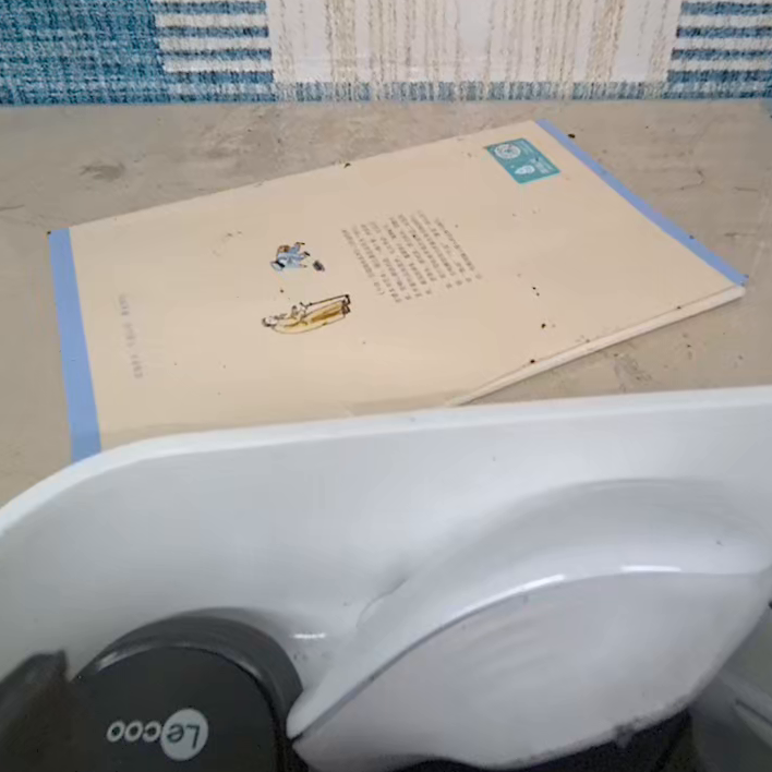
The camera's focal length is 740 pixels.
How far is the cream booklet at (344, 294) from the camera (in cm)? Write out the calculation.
Actual size ≈ 27.1 cm
Edges: (63, 360), (667, 220)
Apparent size = √((667 - 63)² + (360 - 220)²) = 620 px
Depth = focal length · actual size / apparent size = 740 · 27.1 / 620 = 32.3 cm
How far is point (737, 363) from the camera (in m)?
0.29
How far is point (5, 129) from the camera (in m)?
0.41
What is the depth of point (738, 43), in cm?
48.0
